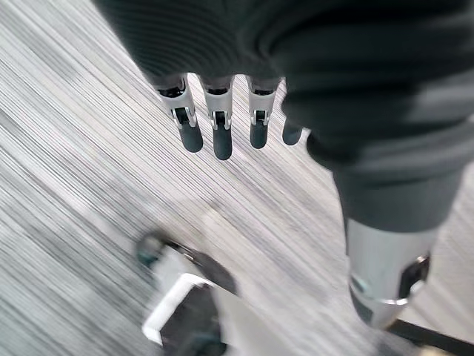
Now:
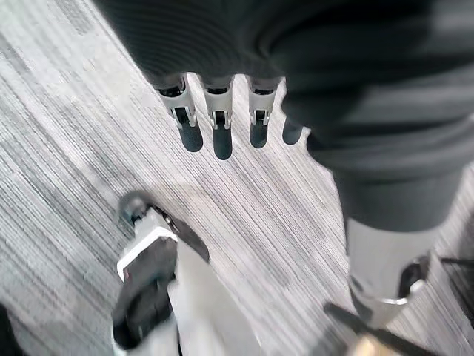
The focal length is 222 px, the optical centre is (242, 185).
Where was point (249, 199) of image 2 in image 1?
[267, 215]
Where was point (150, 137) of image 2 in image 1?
[153, 169]
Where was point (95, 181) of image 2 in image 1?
[103, 226]
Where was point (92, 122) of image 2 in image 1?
[90, 164]
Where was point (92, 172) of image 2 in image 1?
[98, 217]
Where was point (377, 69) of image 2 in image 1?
on the gripper
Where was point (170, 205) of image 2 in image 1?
[185, 236]
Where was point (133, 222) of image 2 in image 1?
[150, 264]
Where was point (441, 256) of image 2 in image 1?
out of view
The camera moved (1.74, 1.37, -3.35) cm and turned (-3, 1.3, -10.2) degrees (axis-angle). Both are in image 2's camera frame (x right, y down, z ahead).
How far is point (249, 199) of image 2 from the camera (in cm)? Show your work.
Same point in image 1: (267, 215)
Lens distortion: small
Without the rotation = (267, 215) rotated by (3, -1.3, 10.2) degrees = (257, 207)
Shift in x = 257 − 249 = 8 px, too small to triangulate
Estimated depth ≈ 49.4 cm
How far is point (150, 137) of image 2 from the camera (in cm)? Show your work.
Same point in image 1: (153, 169)
Lens distortion: small
Without the rotation = (153, 169) rotated by (3, -1.3, 10.2) degrees = (152, 141)
Shift in y = 141 − 137 = 4 px, too small to triangulate
Estimated depth ≈ 44.0 cm
